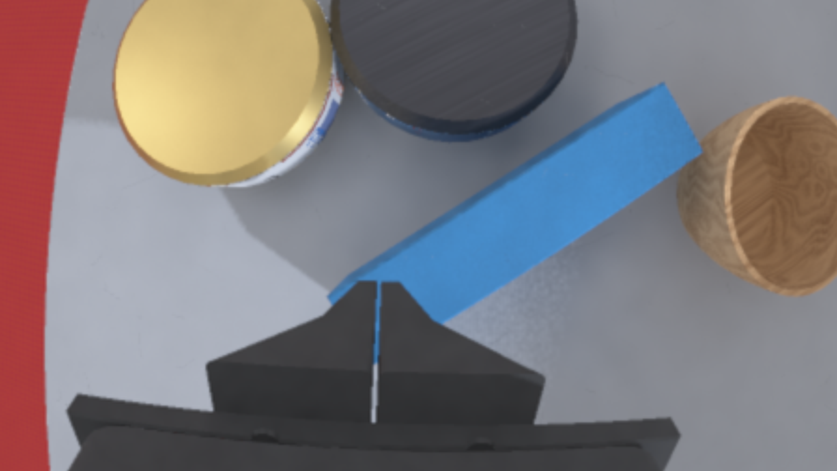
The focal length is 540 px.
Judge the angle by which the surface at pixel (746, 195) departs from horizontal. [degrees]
0

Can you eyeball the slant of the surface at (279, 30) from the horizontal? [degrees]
0

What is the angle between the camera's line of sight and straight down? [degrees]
4

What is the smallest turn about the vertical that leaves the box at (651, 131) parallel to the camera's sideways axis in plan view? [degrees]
32

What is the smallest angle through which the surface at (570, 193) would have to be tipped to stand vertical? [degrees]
90

